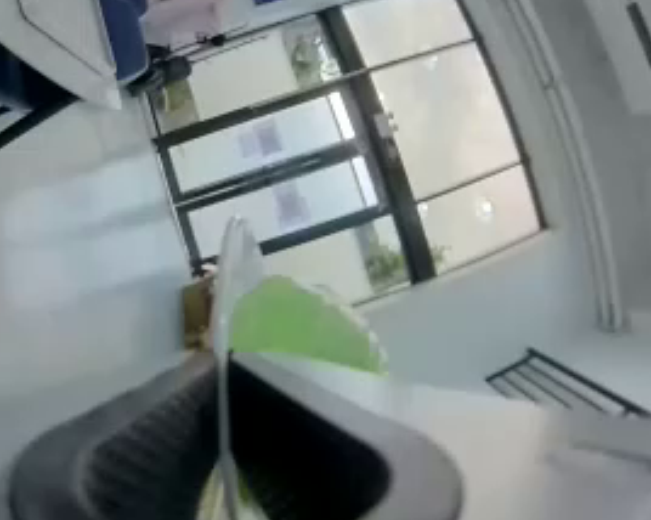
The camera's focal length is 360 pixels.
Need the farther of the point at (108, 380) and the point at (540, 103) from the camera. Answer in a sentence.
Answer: I think the point at (540, 103).
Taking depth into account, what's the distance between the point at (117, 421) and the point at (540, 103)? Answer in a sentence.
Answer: It's about 5.37 metres.
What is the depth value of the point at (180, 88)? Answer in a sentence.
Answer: It's roughly 3.82 metres from the lens.
